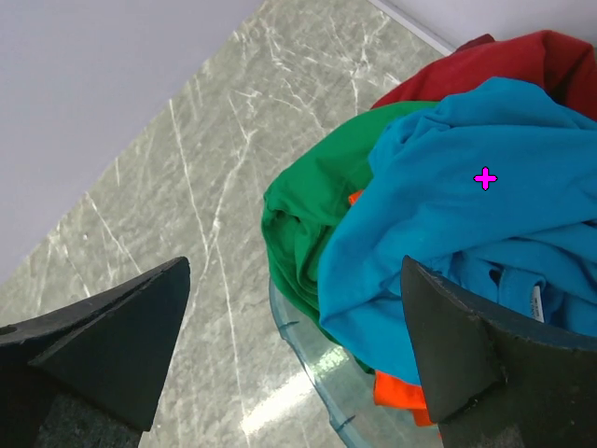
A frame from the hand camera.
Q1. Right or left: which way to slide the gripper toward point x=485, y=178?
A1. right

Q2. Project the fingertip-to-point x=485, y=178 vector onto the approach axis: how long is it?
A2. 8.6 centimetres

